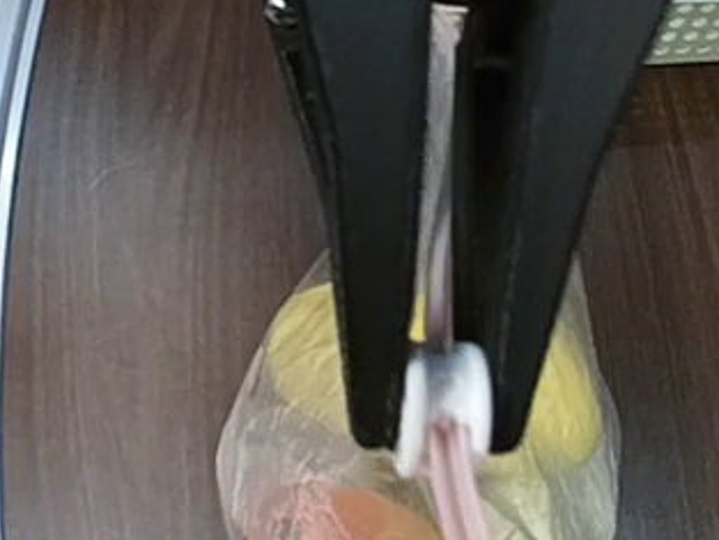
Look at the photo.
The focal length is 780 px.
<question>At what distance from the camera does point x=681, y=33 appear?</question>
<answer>414 mm</answer>
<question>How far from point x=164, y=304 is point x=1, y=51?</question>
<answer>221 mm</answer>
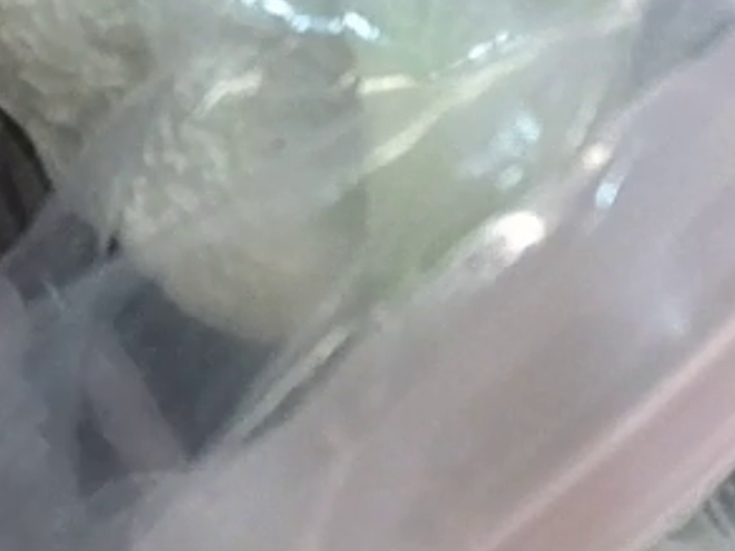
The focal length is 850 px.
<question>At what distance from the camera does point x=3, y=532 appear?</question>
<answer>97 mm</answer>
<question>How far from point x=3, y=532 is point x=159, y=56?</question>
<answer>61 mm</answer>
